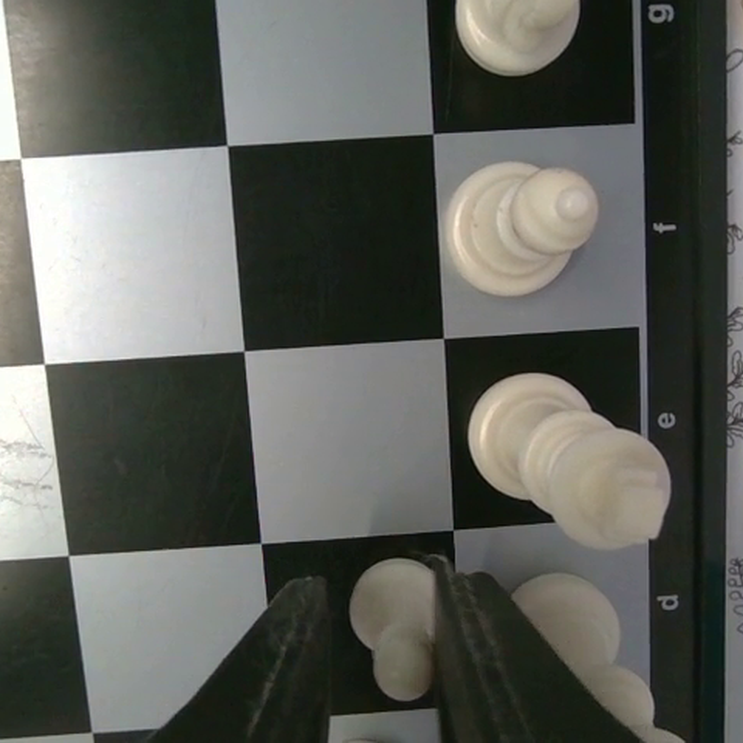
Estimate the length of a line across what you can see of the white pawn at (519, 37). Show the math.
True span ~ 1.6 cm
Endpoints: (460, 37), (571, 37)
Apparent span = 571 - 460 = 111 px
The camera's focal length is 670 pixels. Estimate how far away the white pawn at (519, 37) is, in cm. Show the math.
Depth = focal length * true span / apparent span = 670 * 1.6 / 111 = 9.7 cm
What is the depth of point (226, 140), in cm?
10.2
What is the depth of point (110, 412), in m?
0.11
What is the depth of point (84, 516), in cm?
10.8
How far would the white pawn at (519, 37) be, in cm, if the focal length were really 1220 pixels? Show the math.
Depth = focal length * true span / apparent span = 1220 * 1.6 / 111 = 17.6 cm
